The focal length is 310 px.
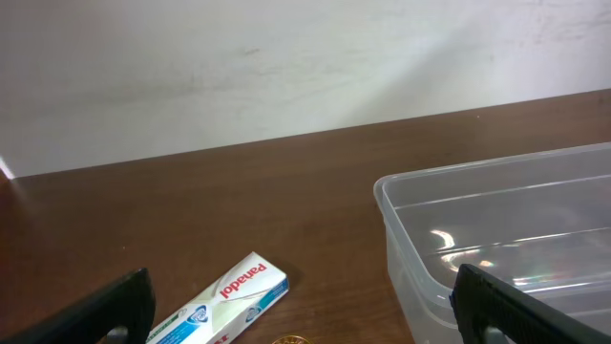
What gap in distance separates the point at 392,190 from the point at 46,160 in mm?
674

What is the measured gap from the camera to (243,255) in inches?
13.74

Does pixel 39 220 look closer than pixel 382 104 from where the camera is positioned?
Yes

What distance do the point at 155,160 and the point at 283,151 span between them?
25.6cm

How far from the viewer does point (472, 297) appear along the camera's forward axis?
0.085 meters

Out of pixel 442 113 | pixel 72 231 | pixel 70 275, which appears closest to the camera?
pixel 70 275

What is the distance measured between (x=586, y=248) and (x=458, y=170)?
0.530 ft

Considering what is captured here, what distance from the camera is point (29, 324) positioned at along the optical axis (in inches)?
11.86

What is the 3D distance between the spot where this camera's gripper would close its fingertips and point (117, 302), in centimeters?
5.0

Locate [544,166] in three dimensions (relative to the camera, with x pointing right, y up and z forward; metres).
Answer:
(0.209, 0.005, 0.271)

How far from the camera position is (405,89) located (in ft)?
1.970

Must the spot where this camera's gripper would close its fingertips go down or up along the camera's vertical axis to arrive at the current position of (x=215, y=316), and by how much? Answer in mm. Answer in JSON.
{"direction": "down", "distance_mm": 83}

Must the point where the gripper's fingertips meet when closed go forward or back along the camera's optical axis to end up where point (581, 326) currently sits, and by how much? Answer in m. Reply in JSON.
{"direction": "back", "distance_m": 0.035}

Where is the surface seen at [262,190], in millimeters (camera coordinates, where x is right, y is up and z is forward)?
(-68, -26, 461)

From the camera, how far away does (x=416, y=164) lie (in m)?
0.472

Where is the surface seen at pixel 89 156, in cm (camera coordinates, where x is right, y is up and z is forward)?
(-42.9, 3.2, 60.3)

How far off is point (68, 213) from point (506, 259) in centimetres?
58.6

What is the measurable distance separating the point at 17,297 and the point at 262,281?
0.283m

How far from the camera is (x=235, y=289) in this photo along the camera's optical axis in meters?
0.271

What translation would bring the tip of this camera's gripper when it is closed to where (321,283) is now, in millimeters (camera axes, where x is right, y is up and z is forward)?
(14, -74, 207)

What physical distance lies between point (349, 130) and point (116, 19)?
44.3 cm

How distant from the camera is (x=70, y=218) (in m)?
0.459

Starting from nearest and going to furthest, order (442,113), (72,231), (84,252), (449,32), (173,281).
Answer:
(173,281) < (84,252) < (72,231) < (449,32) < (442,113)

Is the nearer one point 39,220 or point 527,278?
point 527,278

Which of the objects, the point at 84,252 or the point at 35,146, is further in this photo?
the point at 35,146

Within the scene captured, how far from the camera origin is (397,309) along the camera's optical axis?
0.268 m

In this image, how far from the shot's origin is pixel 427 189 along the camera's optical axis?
0.272 m
